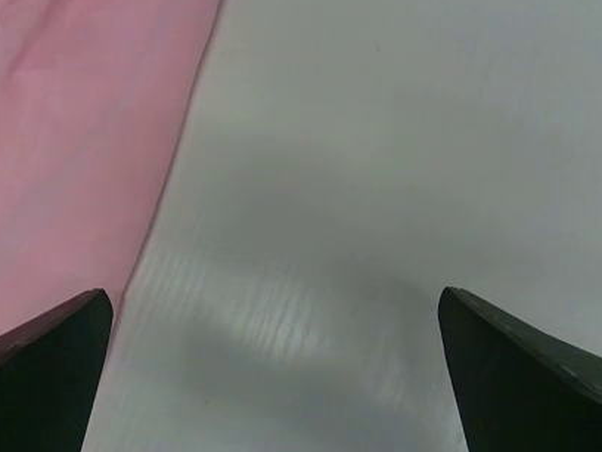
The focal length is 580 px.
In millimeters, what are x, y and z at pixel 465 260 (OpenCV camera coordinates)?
(60, 13, 211)

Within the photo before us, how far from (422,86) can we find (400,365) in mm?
106

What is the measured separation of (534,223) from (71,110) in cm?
18.6

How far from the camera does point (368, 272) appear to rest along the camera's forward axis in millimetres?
213

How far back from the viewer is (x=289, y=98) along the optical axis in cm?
23.0

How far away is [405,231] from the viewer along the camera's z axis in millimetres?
215

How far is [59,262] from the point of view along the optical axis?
8.73 inches

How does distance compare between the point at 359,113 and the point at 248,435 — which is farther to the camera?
the point at 359,113

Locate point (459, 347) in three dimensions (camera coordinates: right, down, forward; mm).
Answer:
(38, 29, 138)

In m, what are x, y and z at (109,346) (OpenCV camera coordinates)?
(-0.073, 0.046, 0.215)

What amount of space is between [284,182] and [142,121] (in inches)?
2.48

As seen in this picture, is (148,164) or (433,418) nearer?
(433,418)

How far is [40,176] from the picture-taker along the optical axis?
22.9 cm

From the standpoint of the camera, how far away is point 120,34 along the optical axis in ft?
0.78

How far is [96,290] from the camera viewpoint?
141 millimetres

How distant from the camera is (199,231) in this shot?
0.22m

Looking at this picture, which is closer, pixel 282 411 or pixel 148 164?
pixel 282 411

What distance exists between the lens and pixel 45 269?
0.727ft

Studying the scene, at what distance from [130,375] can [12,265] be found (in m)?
0.07

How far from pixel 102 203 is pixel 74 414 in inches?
4.64

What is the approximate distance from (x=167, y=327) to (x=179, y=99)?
0.09 metres
